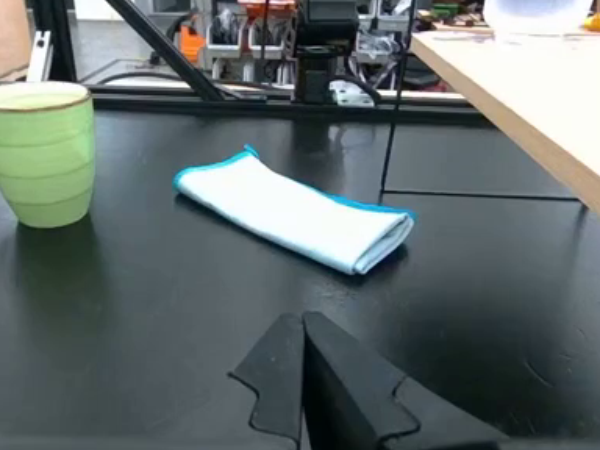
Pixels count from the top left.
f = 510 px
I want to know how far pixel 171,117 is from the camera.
72.8 cm

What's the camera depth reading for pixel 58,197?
40.3 cm

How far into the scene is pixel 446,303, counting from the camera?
36.3 cm

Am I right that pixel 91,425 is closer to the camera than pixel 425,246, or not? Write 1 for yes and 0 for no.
1

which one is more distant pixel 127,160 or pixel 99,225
Pixel 127,160

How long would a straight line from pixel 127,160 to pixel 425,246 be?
35.5 cm

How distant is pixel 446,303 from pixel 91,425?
24.4 cm

